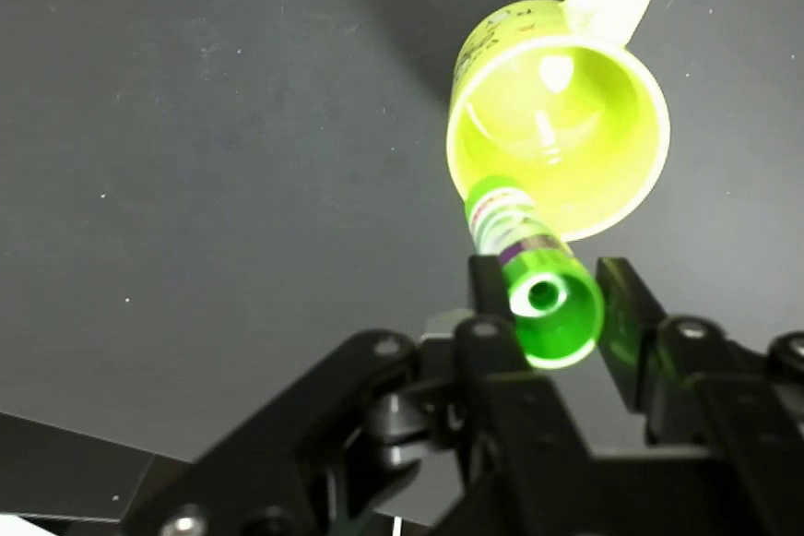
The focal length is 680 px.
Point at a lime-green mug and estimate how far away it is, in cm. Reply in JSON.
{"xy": [557, 108], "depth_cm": 34.3}
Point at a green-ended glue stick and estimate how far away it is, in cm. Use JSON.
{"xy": [557, 300], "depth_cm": 17.3}
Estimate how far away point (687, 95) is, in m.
0.349
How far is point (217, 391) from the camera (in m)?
0.454
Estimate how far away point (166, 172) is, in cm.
38.2
